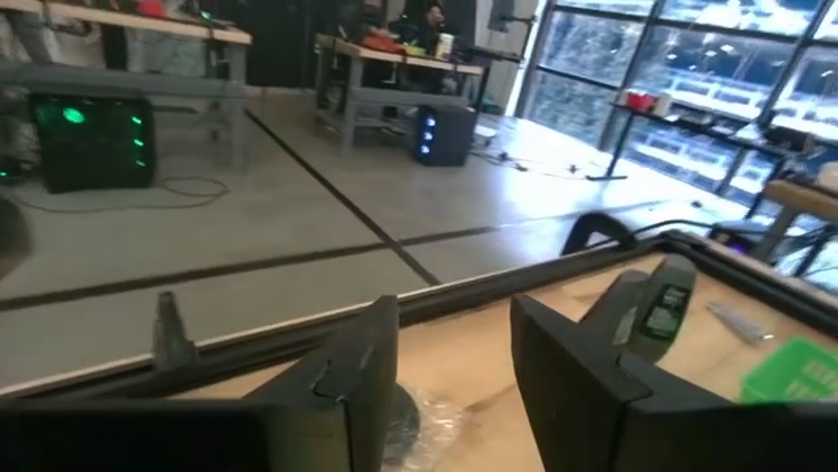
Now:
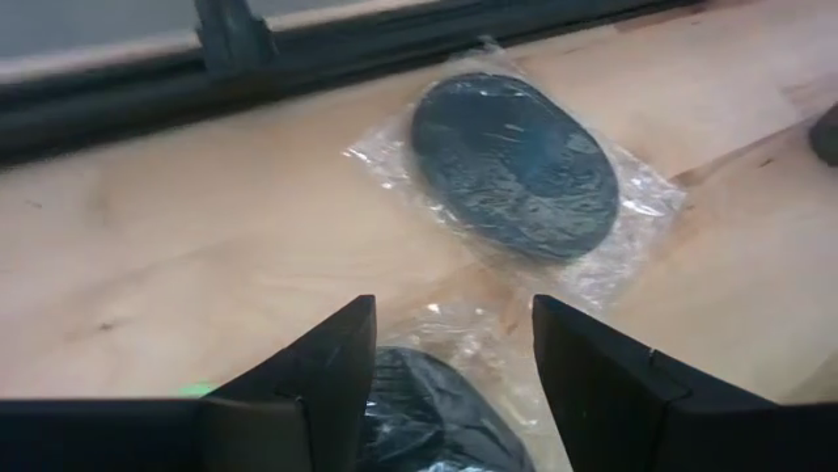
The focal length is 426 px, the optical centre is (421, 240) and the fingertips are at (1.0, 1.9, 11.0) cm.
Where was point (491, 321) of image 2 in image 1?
out of view
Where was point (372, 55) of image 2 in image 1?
[259, 354]
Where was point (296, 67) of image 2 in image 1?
[209, 365]
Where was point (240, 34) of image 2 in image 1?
[177, 350]
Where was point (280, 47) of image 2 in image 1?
[201, 354]
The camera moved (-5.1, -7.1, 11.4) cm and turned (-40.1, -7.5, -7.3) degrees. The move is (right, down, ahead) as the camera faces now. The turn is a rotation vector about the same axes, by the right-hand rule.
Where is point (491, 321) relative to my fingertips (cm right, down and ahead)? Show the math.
Same point in image 1: out of view, so can't triangulate
Estimated depth ≈ 16.9 cm
Right of the camera = (x − centre x) × depth / focal length = (491 − 421) × 16.9 / 426 = 2.8 cm
Down from the camera = (y − centre y) × depth / focal length = (321 − 240) × 16.9 / 426 = 3.2 cm
Offset = (right, down, depth) − fingertips = (2.8, 3.2, 16.9) − (1.0, 1.9, 11.0) = (1.8, 1.3, 5.9) cm
Between the fingers? no
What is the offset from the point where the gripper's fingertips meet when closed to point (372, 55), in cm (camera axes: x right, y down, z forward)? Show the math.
Same point in image 1: (259, 354)
Lens distortion: small
Corrected for the turn = (259, 354) rotated by (40.1, 7.5, 7.3) degrees = (318, 22)
Disparity in x = 318 − 372 = -54 px
Pixels from centre = 318 − 421 = -103 px
Depth = (focal length × move right − pixels from centre × move ahead) / disparity = (426 × (-5.1) − (-103) × 11.4) / (-54) = (-2172.6 − (-1174.2)) / (-54) = -998.4 / (-54) = 18.5 cm
Right of the camera = (x − centre x) × depth / focal length = (372 − 421) × 18.5 / 426 = -2.1 cm
Down from the camera = (y − centre y) × depth / focal length = (55 − 240) × 18.5 / 426 = -8.0 cm
Offset = (right, down, depth) − fingertips = (-2.1, -8.0, 18.5) − (1.0, 1.9, 11.0) = (-3.1, -9.9, 7.5) cm
Between the fingers? no
